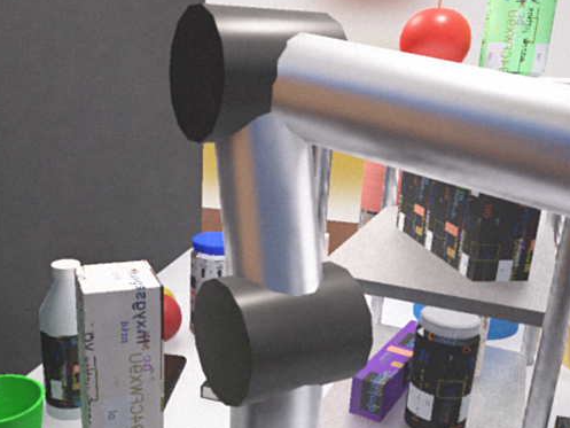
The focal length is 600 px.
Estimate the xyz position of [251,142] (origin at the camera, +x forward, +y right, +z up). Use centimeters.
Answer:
(43.6, -2.4, 5.1)

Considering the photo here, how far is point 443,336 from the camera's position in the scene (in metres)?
0.626

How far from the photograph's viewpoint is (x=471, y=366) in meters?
0.636

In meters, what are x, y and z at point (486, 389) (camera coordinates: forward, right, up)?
(0.772, 0.251, -0.220)

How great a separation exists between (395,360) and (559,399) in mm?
232

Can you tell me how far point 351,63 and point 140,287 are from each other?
0.254 meters

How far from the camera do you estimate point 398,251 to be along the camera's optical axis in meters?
0.681

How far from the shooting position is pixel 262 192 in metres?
0.436

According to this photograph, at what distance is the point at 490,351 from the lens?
881mm

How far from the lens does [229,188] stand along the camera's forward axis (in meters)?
0.447

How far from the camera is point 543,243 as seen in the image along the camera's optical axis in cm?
74.8

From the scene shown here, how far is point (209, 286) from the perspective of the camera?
453mm
